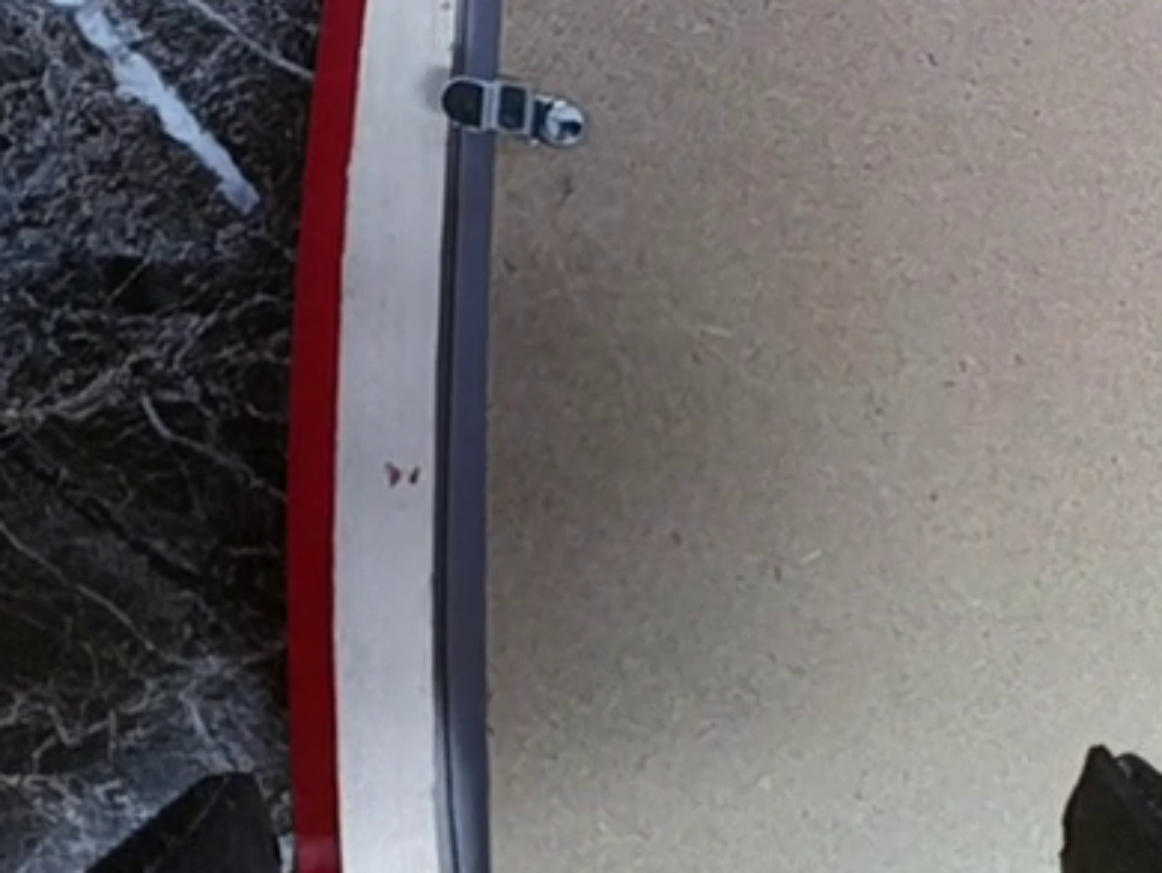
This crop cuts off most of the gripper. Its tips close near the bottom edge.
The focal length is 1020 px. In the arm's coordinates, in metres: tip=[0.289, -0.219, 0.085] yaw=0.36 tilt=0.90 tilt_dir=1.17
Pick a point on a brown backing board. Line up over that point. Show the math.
Brown backing board: pixel (990, 364)
Where the gripper would land: (431, 738)
Error right in the picture ≈ 0.093 m
Error up in the picture ≈ 0.055 m
Picture right, in the arm's axes = (cos(yaw), sin(yaw)) = (cos(0.36), sin(0.36)) = (0.936, 0.352)
Picture up, in the arm's axes = (-sin(yaw), cos(yaw)) = (-0.352, 0.936)
Move = error right * picture right + error up * picture up = 0.093 * (0.936, 0.352) + 0.055 * (-0.352, 0.936) = (0.068, 0.084) m
New position = tip + move = (0.289, -0.219) + (0.068, 0.084) = (0.357, -0.135) m
Length of the move = sqrt(0.068^2 + 0.084^2) = 0.108 m
Lined up to begin with (within 0.02 m)? 0.108 >= 0.02, so no
